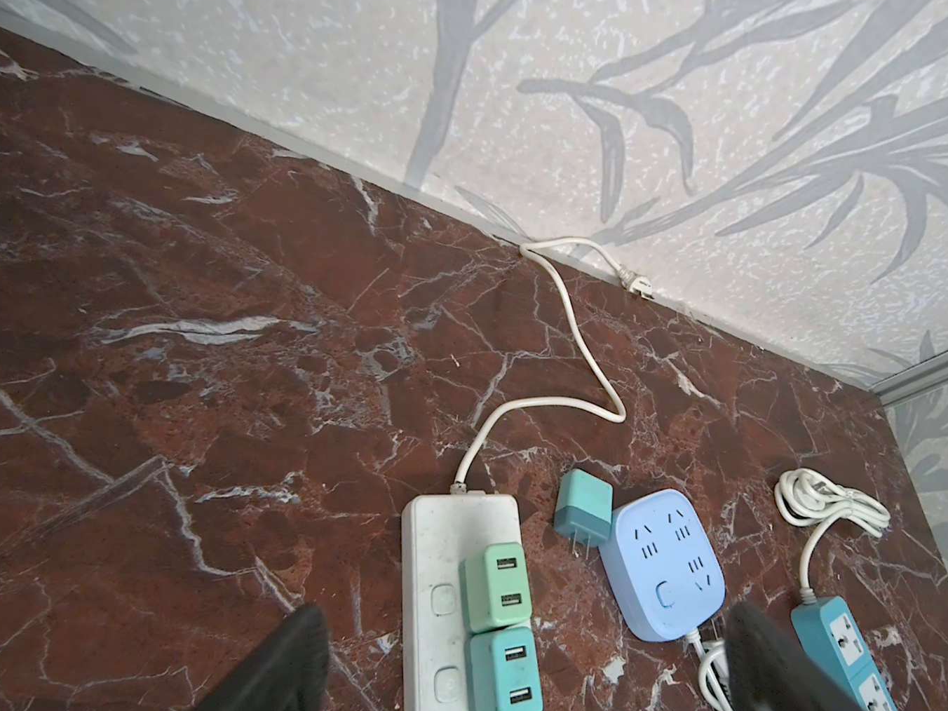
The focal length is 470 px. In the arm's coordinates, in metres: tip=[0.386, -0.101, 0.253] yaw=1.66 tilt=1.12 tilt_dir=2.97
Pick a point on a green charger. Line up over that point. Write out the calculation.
Green charger: at (494, 585)
Going straight down, the gripper lands at: (326, 680)
Error right in the picture: about 0.069 m
Error up in the picture: about 0.040 m
Picture right, in the arm's axes = (cos(yaw), sin(yaw)) = (cos(1.66), sin(1.66)) = (-0.089, 0.996)
Picture up, in the arm's axes = (-sin(yaw), cos(yaw)) = (-0.996, -0.089)
Move = error right * picture right + error up * picture up = 0.069 * (-0.089, 0.996) + 0.040 * (-0.996, -0.089) = (-0.046, 0.065) m
Target = tip + move = (0.386, -0.101) + (-0.046, 0.065) = (0.340, -0.036) m
Distance to move = sqrt((-0.046)^2 + 0.065^2) = 0.080 m
Already lined up (within 0.02 m)? 0.080 >= 0.02, so no
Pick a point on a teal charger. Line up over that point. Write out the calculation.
Teal charger: at (504, 674)
Going straight down, the gripper lands at: (326, 680)
Error right in the picture: about 0.076 m
Error up in the picture: about 0.000 m
Picture right, in the arm's axes = (cos(yaw), sin(yaw)) = (cos(1.66), sin(1.66)) = (-0.089, 0.996)
Picture up, in the arm's axes = (-sin(yaw), cos(yaw)) = (-0.996, -0.089)
Move = error right * picture right + error up * picture up = 0.076 * (-0.089, 0.996) + 0.000 * (-0.996, -0.089) = (-0.007, 0.076) m
Target = tip + move = (0.386, -0.101) + (-0.007, 0.076) = (0.379, -0.025) m
Distance to move = sqrt((-0.007)^2 + 0.076^2) = 0.076 m
Already lined up (within 0.02 m)? 0.076 >= 0.02, so no
